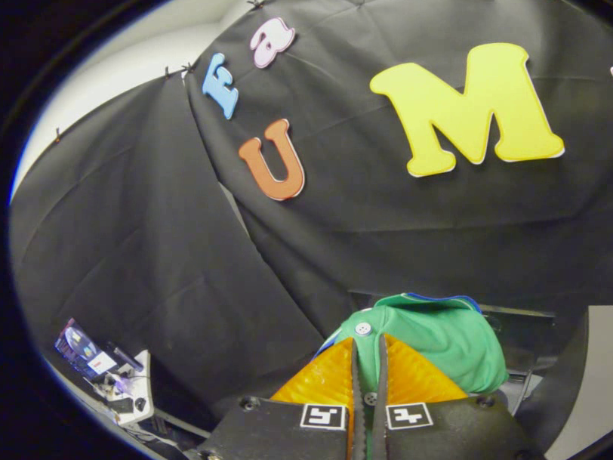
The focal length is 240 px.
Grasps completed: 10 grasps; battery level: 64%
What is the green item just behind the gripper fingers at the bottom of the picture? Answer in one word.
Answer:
Cap
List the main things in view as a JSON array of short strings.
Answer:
["black cloth backdrop", "yellow letter", "blue letter", "pink letter", "orange-brown letter", "green cap", "gripper with orange fingers", "black and white markers", "cluttered white table"]
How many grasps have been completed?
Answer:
10 grasps have been completed.
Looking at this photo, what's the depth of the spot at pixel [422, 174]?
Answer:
515 millimetres
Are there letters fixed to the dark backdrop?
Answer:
Yes, there are several colourful letters on the dark backdrop.
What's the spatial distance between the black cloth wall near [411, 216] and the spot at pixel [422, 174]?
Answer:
148 millimetres
